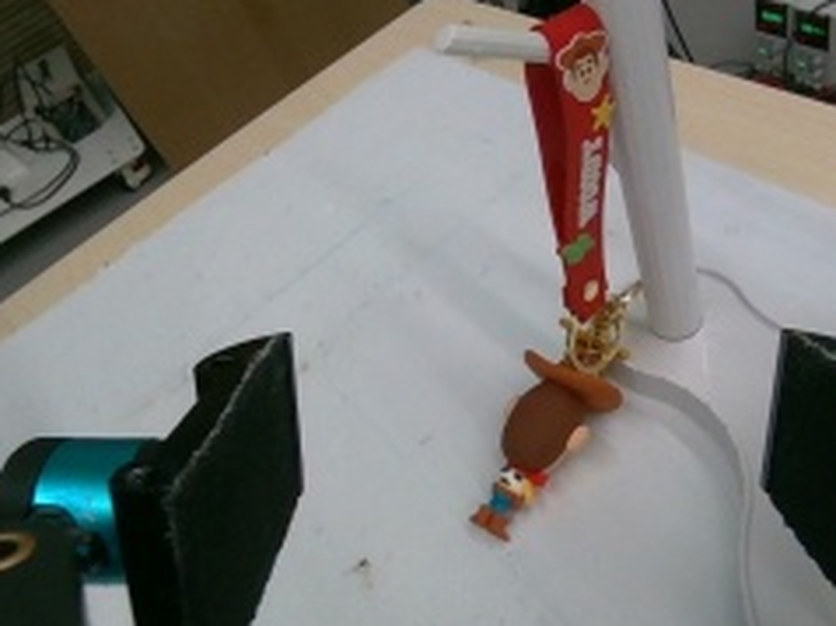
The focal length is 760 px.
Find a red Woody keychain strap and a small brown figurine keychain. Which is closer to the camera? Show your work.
Red Woody keychain strap: pixel (571, 96), depth ≈ 20.2 cm
Small brown figurine keychain: pixel (571, 396), depth ≈ 27.8 cm
Compare the depths: 20.2 < 27.8
Closer: red Woody keychain strap
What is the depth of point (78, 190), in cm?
180.3
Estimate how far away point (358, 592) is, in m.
0.282
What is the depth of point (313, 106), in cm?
55.9
